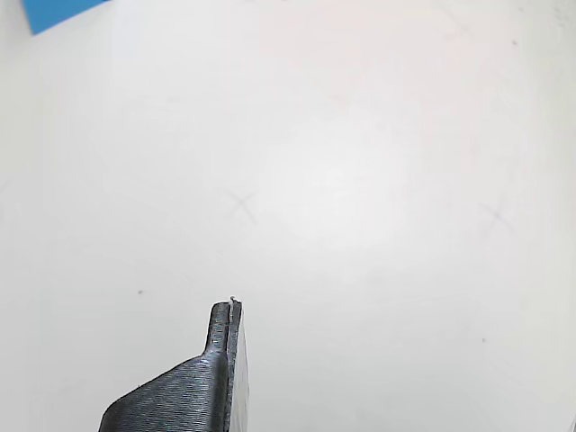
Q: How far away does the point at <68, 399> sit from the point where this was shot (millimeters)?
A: 201mm.
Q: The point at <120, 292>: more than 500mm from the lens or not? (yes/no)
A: No.
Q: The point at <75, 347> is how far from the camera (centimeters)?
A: 21.0cm.
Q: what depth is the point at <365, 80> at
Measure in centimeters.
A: 27.3cm.
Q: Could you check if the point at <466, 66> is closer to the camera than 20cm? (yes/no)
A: No.
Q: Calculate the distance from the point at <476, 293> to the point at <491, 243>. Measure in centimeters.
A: 2.4cm.
